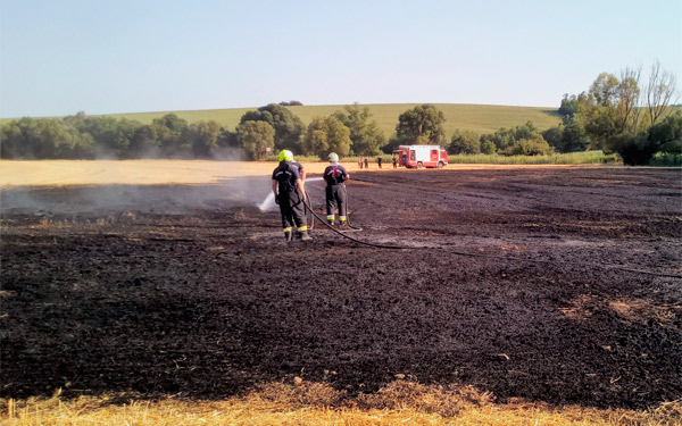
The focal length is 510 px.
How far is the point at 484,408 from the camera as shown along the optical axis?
147 inches

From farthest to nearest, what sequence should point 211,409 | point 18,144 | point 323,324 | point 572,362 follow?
point 18,144
point 323,324
point 572,362
point 211,409

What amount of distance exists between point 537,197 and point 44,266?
18127 millimetres

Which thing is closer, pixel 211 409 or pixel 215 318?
pixel 211 409

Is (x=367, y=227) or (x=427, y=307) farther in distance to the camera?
(x=367, y=227)

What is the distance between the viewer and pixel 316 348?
4.95m

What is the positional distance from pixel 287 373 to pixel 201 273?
4070 millimetres

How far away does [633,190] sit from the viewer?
2302 centimetres

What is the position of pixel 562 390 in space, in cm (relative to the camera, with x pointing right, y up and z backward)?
(176, -141, -403)

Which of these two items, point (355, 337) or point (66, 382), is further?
point (355, 337)

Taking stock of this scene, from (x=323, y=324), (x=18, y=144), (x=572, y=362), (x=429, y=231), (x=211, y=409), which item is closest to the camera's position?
(x=211, y=409)

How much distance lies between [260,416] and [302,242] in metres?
7.13

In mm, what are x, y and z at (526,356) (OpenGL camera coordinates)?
(1726, -1330, -4695)

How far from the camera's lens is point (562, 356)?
470 centimetres

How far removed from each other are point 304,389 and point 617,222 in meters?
12.3

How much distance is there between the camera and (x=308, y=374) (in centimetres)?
439

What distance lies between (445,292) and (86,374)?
437 cm

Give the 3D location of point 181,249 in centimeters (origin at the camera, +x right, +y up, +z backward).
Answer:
(-318, -72, -1008)

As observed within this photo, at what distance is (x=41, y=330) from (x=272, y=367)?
113 inches

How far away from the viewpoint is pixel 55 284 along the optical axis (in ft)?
24.4

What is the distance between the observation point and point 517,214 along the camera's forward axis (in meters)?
15.6

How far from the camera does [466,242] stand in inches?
419

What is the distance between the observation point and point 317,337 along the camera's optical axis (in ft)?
17.1
